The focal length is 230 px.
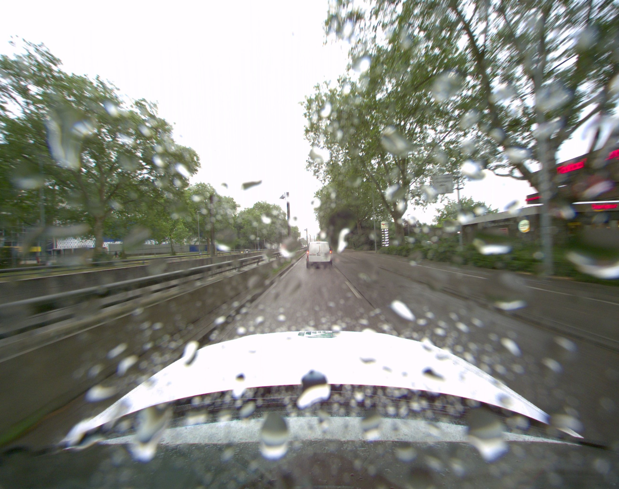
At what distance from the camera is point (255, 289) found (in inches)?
292

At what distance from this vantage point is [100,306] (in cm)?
1076

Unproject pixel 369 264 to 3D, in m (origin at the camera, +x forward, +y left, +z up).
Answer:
(17.87, -4.26, -1.64)

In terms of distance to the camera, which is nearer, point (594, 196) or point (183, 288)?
point (183, 288)

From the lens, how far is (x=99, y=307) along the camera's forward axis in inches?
421

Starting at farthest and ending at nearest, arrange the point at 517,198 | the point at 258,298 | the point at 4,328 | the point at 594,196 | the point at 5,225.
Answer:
the point at 5,225 → the point at 594,196 → the point at 517,198 → the point at 4,328 → the point at 258,298

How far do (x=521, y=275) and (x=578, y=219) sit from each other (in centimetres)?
2282

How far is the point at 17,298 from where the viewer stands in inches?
309

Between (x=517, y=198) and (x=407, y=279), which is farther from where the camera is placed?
(x=517, y=198)

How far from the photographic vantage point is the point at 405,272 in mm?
11232

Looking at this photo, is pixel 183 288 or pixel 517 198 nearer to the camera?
pixel 183 288

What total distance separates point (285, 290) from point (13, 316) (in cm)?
903

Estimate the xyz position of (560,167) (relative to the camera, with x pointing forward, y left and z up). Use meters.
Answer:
(13.65, -14.55, 4.37)

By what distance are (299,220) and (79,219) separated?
37.5m

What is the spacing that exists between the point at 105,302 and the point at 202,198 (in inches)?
2312

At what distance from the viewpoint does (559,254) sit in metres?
9.17

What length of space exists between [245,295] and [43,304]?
8312 mm

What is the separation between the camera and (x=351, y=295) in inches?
270

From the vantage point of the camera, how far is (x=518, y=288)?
259 inches

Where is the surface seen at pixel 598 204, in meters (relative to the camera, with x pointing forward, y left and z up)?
(22.06, -27.08, 3.63)

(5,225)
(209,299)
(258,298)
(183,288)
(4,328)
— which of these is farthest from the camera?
(5,225)

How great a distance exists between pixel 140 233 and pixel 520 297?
5580 cm

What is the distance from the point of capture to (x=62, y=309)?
9.16 m
